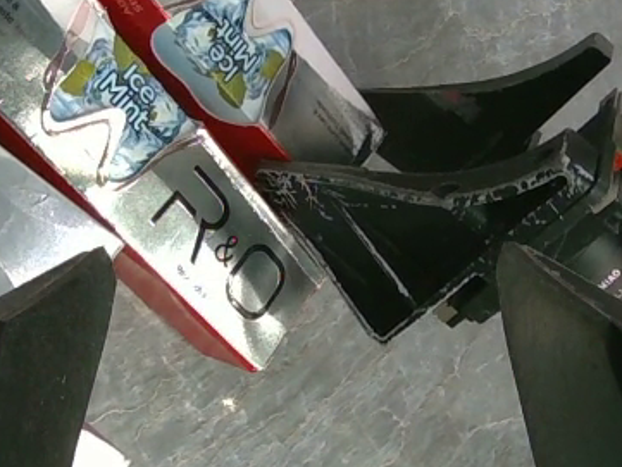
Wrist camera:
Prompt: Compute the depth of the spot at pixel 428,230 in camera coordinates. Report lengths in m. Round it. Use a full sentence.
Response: Measured from the camera, the spot at pixel 428,230 is 0.23 m away.

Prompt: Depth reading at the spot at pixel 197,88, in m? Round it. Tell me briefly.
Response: The depth of the spot at pixel 197,88 is 0.23 m.

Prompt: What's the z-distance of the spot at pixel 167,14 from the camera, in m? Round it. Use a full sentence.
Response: Judging by eye, the spot at pixel 167,14 is 0.21 m from the camera.

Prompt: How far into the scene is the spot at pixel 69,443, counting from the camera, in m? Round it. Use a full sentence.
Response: Looking through the camera, the spot at pixel 69,443 is about 0.13 m away.

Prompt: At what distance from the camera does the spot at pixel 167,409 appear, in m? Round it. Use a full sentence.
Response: The spot at pixel 167,409 has a depth from the camera of 0.27 m.

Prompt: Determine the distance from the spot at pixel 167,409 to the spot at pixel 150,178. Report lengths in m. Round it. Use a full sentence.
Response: In the real scene, the spot at pixel 167,409 and the spot at pixel 150,178 are separated by 0.11 m, point to point.

